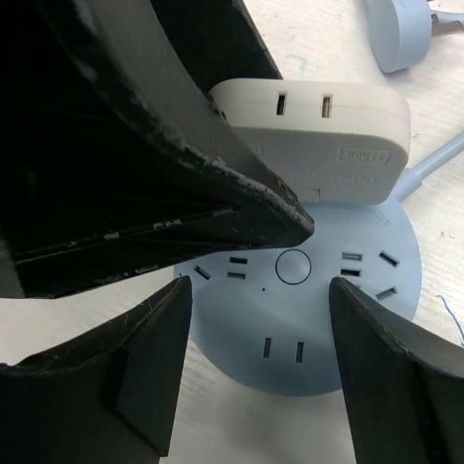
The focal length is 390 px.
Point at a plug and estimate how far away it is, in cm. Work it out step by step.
Pixel: (404, 26)
Endpoints: (368, 35), (462, 28)
Apparent size = √((462 - 368)² + (35 - 28)²) = 94 px
True size ≈ 4.3 cm
Distance = focal length × true size / apparent size = 390 × 4.3 / 94 = 17.8 cm
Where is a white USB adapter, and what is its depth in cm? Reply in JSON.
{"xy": [333, 138], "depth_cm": 10.8}
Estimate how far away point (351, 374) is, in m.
0.12
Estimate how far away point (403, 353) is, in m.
0.08
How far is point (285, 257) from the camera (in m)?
0.16
